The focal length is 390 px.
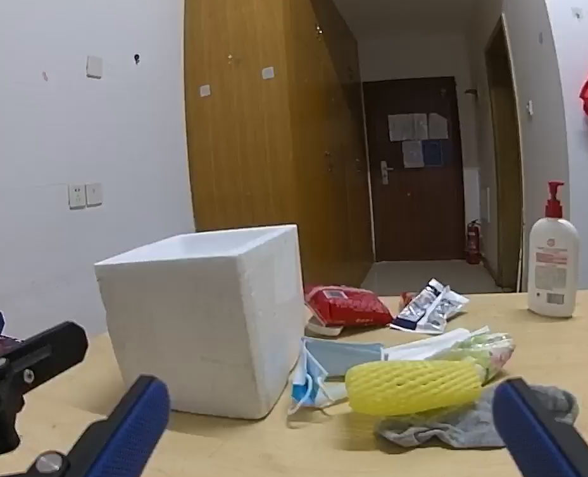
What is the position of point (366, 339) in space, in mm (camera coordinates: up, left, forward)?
(-137, -97, 506)

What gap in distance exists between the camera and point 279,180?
1892 mm

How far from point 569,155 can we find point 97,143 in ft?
6.480

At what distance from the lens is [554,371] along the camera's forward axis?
0.335 meters

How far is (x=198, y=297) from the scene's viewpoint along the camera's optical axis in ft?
1.084

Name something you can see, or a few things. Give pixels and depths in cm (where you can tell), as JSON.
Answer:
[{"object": "pump lotion bottle", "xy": [552, 268], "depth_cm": 46.4}, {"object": "red packet", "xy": [347, 307], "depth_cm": 52.0}, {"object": "grey sock", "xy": [462, 429], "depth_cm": 26.6}, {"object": "yellow foam net sleeve", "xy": [415, 386]}]

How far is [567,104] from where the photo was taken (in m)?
1.306

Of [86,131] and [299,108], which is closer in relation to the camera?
[86,131]

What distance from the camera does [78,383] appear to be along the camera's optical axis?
438mm

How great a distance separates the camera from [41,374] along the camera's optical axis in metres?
0.127

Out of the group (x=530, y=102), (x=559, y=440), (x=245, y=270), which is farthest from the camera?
(x=530, y=102)

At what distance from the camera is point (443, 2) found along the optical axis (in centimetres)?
286.5

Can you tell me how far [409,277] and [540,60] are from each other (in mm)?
2451

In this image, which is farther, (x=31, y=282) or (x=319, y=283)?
(x=319, y=283)

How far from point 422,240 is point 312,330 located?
3.880 metres

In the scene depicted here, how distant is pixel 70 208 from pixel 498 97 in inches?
118.61

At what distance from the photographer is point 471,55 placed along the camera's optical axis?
11.027ft

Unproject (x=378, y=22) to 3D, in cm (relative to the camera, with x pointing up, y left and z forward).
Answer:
(225.5, -81.1, 349.9)
